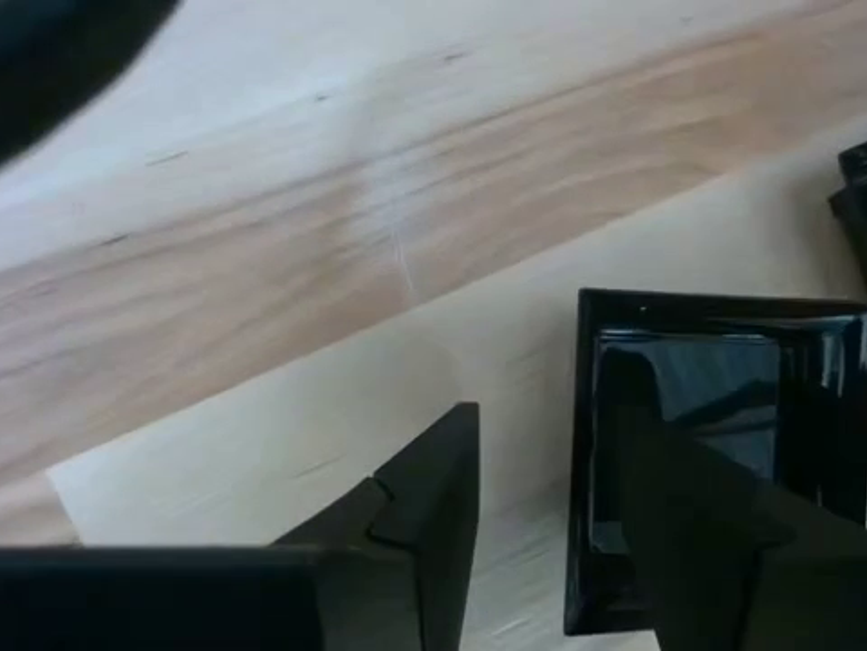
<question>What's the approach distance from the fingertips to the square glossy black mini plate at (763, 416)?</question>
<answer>0.008m.</answer>
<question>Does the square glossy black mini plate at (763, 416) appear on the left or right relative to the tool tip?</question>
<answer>Right.</answer>
